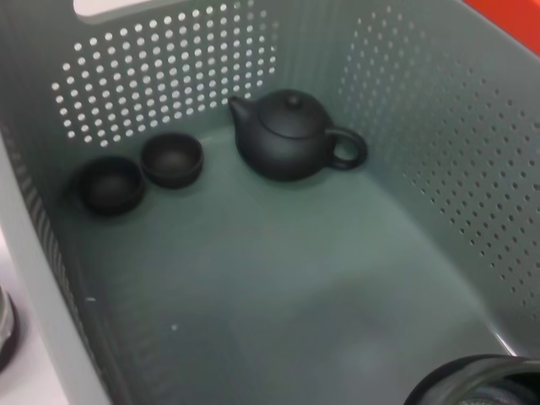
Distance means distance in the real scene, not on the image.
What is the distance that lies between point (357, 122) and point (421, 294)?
5.67 inches

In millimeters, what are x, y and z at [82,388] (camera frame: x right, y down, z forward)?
(-59, 56, 159)

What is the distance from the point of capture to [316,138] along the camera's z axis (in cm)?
39.6

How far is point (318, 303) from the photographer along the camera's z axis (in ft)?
1.17

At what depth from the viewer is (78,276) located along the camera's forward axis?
0.35 meters

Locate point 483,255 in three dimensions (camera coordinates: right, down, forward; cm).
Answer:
(14.4, 3.4, 35.6)

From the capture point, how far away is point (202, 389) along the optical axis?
1.037 ft

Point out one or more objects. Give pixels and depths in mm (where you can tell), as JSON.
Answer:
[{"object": "held teacup", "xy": [472, 384]}, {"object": "teapot", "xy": [291, 137], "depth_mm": 388}]

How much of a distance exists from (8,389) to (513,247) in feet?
1.05

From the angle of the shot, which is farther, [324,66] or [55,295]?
[324,66]

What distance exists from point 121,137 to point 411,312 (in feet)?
0.81

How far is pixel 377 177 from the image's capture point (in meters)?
0.42

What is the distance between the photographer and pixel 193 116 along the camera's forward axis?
0.41 m

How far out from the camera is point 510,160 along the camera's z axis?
30.8cm

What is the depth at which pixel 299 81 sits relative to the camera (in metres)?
0.43

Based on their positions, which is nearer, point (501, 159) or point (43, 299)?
point (43, 299)

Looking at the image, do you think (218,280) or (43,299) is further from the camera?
(218,280)

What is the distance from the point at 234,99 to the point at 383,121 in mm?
117
